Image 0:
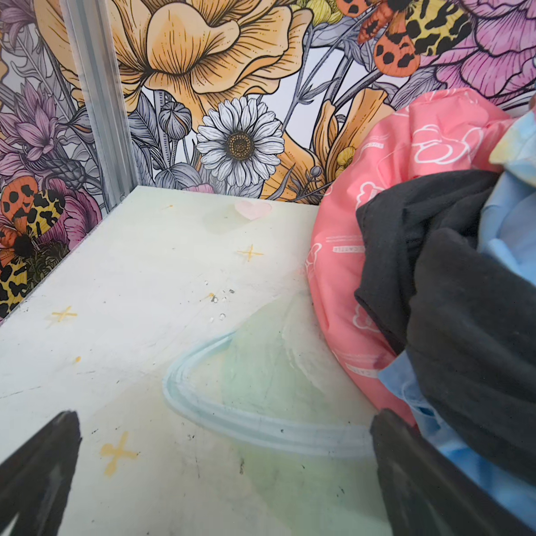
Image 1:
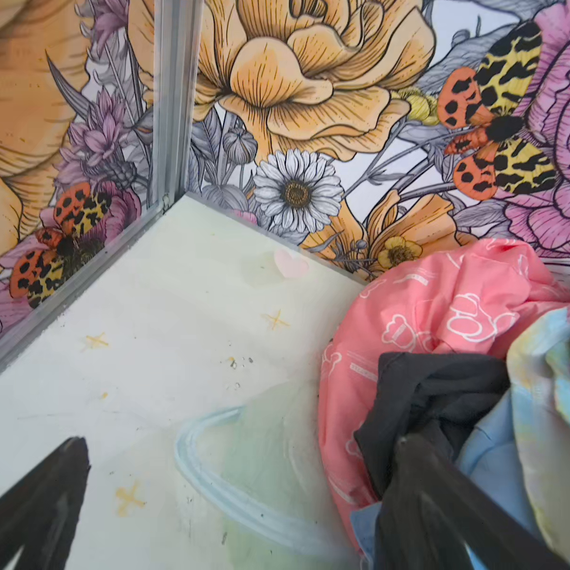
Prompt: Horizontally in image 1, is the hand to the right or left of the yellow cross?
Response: right

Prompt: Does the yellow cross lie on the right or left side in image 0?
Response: left

